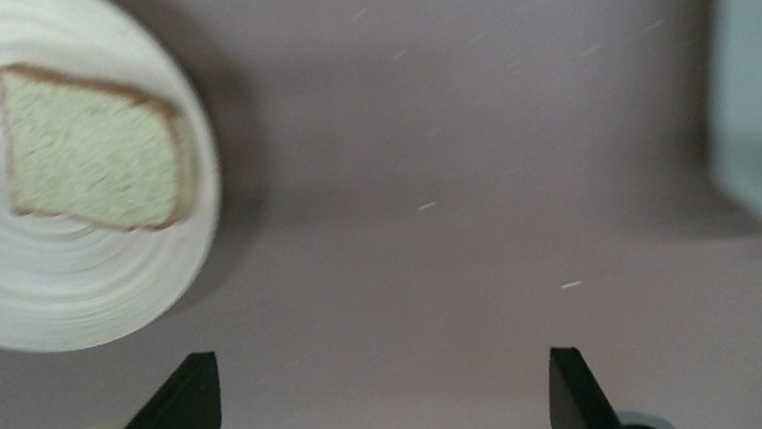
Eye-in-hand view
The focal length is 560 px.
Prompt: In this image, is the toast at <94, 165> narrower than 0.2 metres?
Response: yes

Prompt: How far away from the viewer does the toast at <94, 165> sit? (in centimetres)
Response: 41.3 centimetres

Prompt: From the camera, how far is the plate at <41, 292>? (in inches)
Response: 18.3 inches

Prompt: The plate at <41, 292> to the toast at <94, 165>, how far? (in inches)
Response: 5.6 inches

